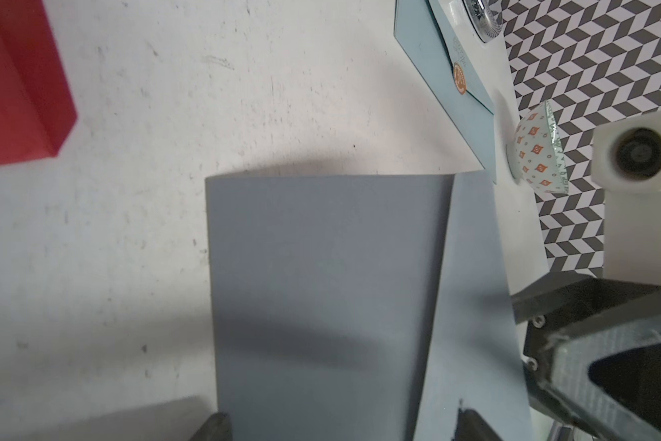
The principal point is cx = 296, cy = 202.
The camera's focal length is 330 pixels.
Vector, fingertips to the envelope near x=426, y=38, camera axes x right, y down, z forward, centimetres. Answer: (8.8, -20.9, 20.3)
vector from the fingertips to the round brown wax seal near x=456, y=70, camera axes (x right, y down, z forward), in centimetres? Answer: (13.2, -20.3, 24.8)
